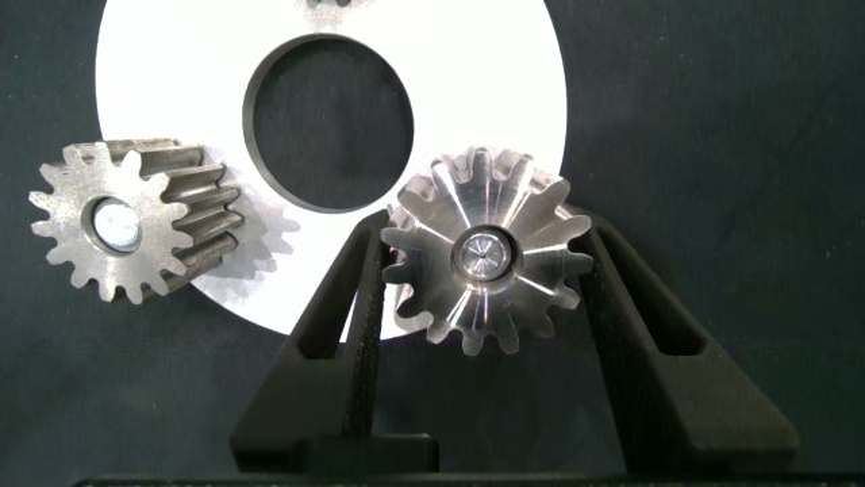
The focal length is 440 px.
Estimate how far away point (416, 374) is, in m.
0.16
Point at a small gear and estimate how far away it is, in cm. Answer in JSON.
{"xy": [139, 223], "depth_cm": 10.9}
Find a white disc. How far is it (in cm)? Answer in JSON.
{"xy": [187, 53], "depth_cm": 12.3}
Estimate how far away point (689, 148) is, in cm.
13.1
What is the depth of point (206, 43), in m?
0.12
